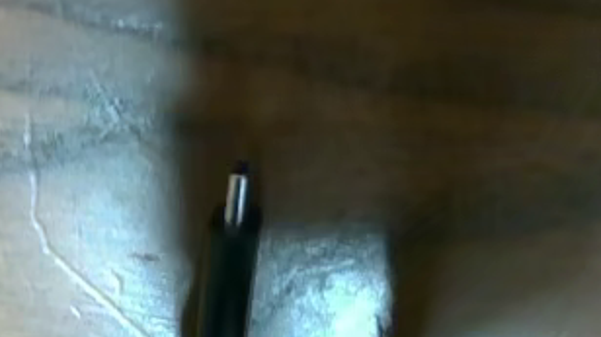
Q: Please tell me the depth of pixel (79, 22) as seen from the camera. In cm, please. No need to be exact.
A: 8 centimetres
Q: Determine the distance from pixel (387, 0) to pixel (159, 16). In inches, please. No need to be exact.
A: 1 inch
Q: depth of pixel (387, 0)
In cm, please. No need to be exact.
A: 8 centimetres
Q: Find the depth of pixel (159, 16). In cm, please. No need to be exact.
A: 8 centimetres
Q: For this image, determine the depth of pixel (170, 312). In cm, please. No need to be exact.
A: 10 centimetres
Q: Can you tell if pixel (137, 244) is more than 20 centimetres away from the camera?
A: no
